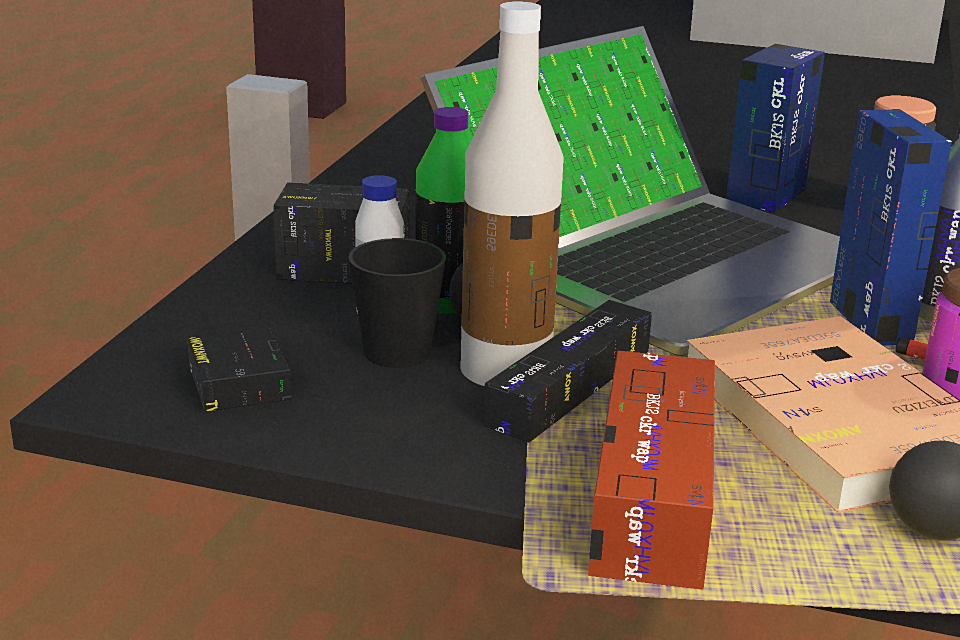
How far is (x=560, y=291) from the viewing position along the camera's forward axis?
48.06 inches

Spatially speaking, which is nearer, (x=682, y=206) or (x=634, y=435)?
(x=634, y=435)

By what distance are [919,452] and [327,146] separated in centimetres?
287.6

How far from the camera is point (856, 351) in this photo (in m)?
1.086

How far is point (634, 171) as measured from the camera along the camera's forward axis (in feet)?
4.612

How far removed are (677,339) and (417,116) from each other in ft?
2.346

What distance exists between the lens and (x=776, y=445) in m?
0.991

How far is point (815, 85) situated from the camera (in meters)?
1.458

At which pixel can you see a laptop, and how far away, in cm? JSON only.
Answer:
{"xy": [647, 198], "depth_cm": 140.8}

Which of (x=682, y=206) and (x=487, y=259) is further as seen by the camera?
(x=682, y=206)

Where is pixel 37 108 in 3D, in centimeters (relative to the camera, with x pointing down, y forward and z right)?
(-61.5, 385.4, -128.6)

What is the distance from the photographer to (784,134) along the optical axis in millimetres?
1418

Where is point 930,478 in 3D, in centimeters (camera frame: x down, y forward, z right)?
(10.4, 86.6, 29.4)

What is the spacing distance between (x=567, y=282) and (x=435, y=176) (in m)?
0.175

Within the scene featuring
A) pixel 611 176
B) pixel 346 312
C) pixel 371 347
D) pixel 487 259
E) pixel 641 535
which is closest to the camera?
pixel 641 535

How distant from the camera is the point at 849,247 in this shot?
1.196 m

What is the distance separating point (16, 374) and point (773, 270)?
1.590 meters

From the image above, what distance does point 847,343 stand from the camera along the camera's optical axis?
109.9 cm

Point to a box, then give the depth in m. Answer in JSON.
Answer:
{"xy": [889, 223], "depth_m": 1.120}
